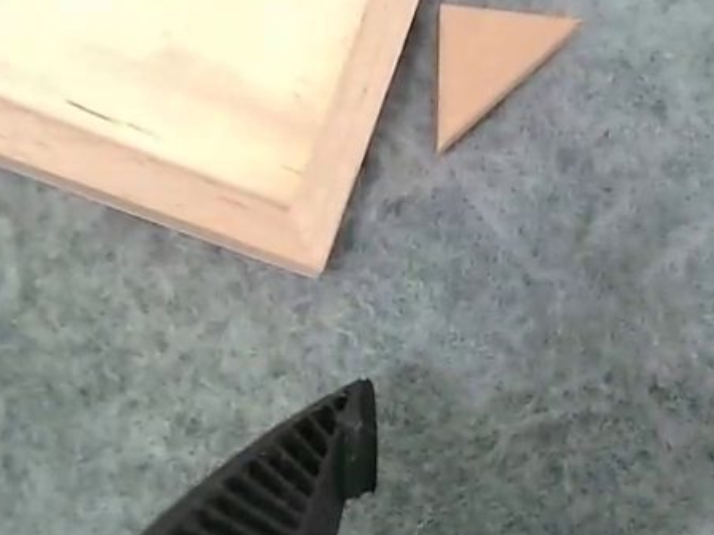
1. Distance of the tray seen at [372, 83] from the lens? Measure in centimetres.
16.0 centimetres
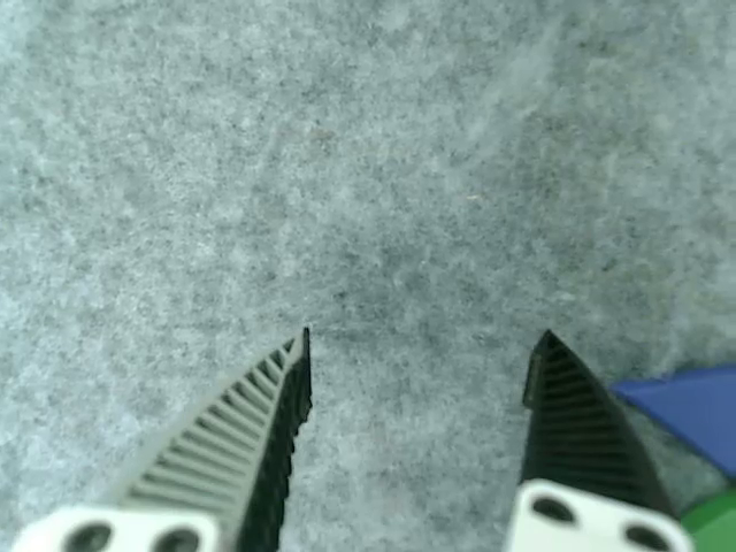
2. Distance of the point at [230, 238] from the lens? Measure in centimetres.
13.8 centimetres
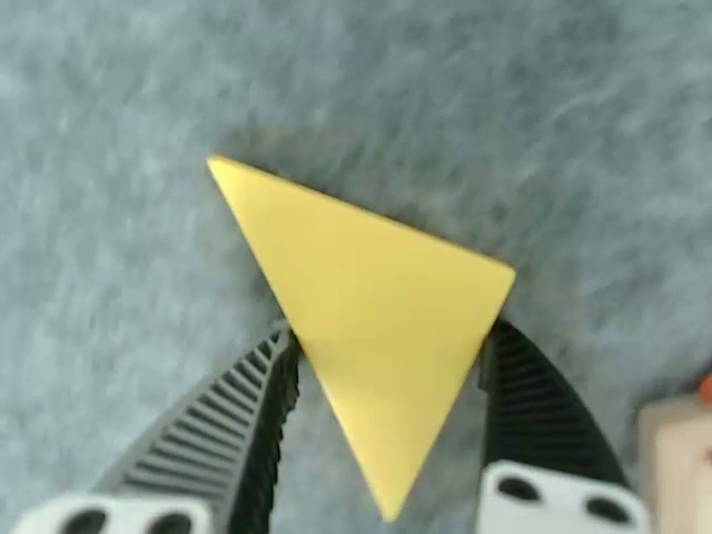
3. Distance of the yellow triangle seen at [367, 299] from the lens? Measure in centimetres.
12.0 centimetres
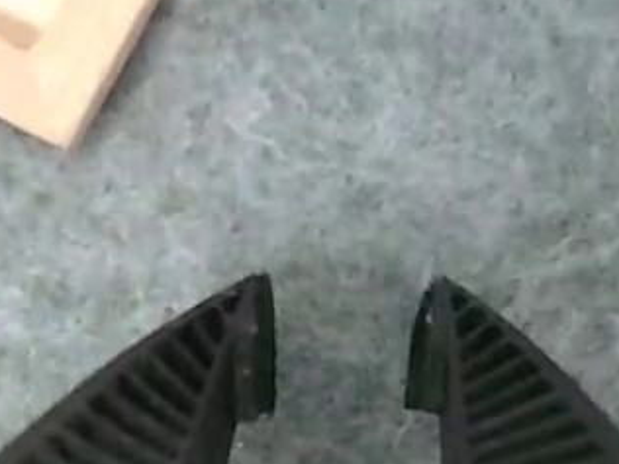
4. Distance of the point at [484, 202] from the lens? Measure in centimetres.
13.6 centimetres
